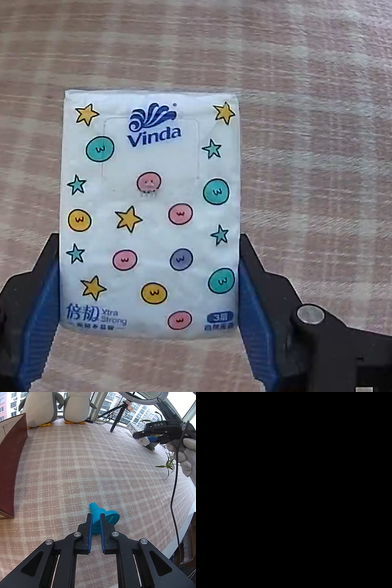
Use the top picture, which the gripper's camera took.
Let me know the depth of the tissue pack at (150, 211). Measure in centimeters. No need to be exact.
10 cm.

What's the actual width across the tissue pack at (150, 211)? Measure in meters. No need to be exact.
0.05 m.

